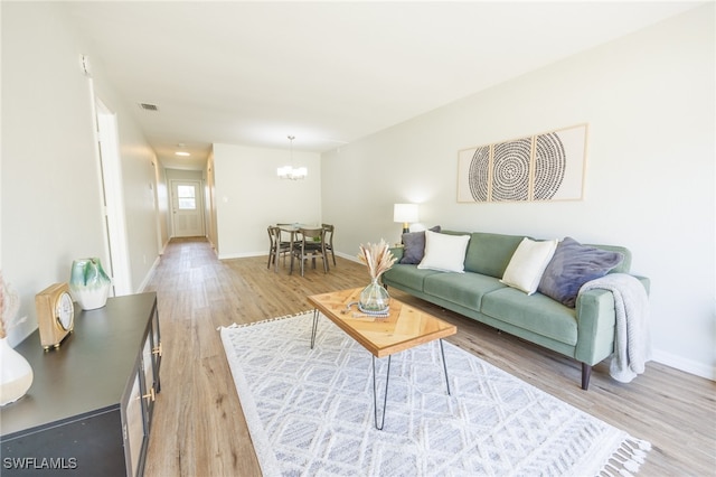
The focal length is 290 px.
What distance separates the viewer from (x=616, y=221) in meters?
2.34

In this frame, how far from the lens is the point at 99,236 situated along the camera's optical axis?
7.36ft

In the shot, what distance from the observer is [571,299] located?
209 centimetres

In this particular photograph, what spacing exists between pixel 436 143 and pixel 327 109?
153 cm

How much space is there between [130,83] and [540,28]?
12.6 ft

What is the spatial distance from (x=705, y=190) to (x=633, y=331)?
109cm

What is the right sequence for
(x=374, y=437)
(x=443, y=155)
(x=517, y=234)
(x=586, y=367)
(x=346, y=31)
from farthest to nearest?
(x=443, y=155) > (x=517, y=234) > (x=346, y=31) > (x=586, y=367) > (x=374, y=437)

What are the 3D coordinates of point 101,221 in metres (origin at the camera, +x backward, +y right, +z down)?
(-2.31, -2.03, -0.14)

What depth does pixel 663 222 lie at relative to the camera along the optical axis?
211 cm

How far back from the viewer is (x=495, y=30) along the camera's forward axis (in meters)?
2.16

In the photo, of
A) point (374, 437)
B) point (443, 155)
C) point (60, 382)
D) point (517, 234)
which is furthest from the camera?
point (443, 155)

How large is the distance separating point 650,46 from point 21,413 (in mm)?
3811

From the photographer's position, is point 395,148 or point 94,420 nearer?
point 94,420

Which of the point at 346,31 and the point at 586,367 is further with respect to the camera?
the point at 346,31

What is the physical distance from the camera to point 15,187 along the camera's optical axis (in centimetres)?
118

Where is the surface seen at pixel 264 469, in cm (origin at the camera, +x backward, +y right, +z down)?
(-128, -41, 102)

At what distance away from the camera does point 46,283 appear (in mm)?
1396

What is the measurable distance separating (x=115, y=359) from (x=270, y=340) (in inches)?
57.9

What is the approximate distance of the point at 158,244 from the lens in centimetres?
640

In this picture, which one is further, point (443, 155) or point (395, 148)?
point (395, 148)

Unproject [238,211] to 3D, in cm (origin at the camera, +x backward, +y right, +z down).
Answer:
(-633, -259, -60)

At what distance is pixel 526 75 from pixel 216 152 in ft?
18.2

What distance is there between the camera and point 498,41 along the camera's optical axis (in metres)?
2.30
